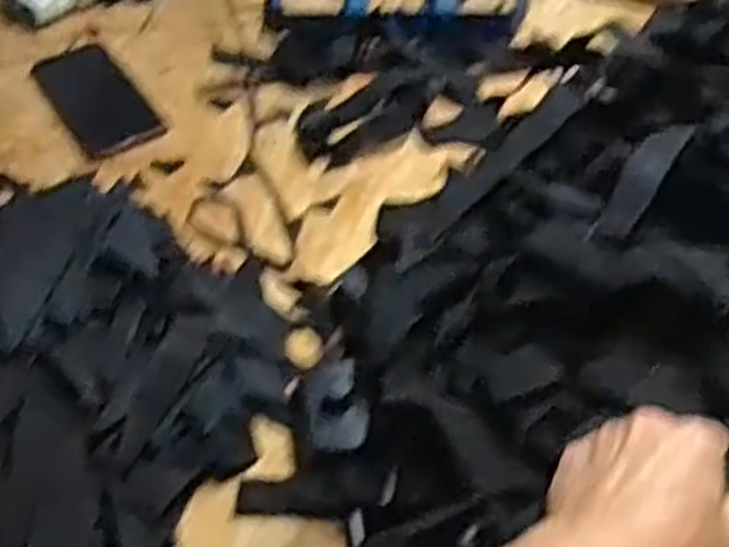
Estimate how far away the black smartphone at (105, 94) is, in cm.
90.1
